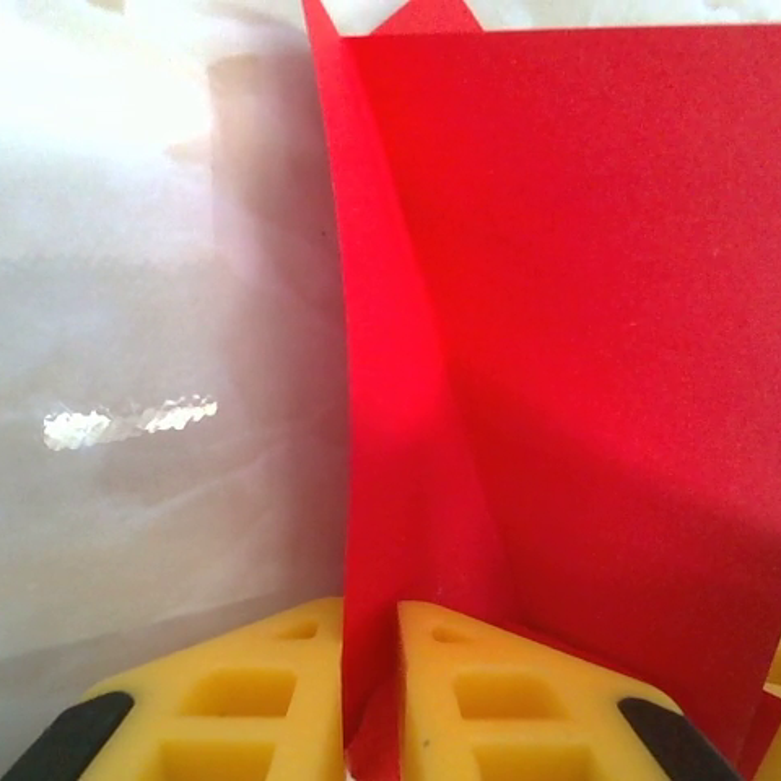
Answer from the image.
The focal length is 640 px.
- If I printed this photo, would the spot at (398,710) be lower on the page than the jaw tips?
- Yes.
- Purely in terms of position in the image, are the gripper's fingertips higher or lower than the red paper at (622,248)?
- In the image, the gripper's fingertips appear lower than the red paper at (622,248).
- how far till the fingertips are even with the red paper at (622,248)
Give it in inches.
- It's 0.5 inches.
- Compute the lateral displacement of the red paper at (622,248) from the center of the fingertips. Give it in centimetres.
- That's 3.1 centimetres right.
